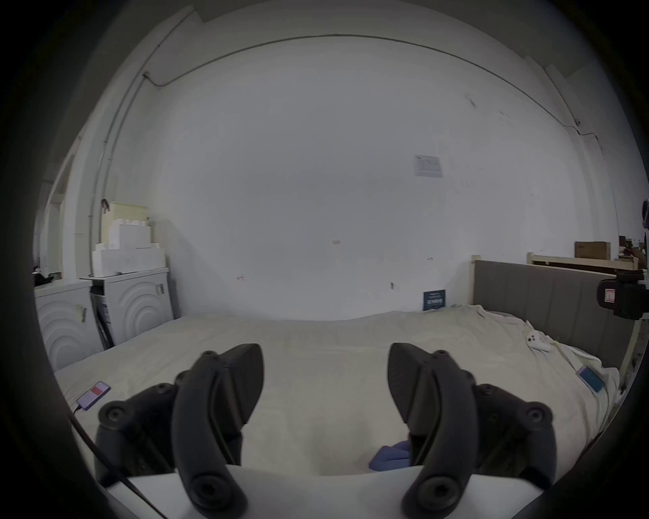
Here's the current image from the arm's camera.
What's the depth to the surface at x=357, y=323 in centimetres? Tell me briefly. Depth: 101.5 cm.
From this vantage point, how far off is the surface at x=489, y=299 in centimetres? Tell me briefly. Roughly 83.5 cm from the viewpoint.
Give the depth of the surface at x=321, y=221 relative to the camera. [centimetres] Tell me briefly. Depth: 114.5 cm.
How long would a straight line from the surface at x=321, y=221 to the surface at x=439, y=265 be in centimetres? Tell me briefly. Close to 83.1 cm.
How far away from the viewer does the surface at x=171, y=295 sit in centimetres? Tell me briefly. Somewhere near 122.7 cm.
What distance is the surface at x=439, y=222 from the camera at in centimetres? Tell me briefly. 111.8 cm from the camera.
